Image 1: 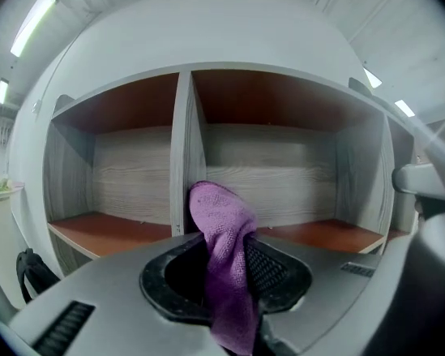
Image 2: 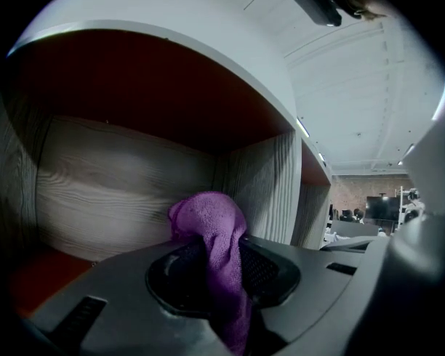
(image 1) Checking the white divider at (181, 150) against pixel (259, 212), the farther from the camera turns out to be pixel (259, 212).
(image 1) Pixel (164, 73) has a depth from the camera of 92mm.
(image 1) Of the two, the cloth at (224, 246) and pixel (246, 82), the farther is pixel (246, 82).
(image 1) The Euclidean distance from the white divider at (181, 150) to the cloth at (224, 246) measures 80mm.
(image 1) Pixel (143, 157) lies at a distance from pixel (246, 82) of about 231mm.
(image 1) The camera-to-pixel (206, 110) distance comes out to 173mm.
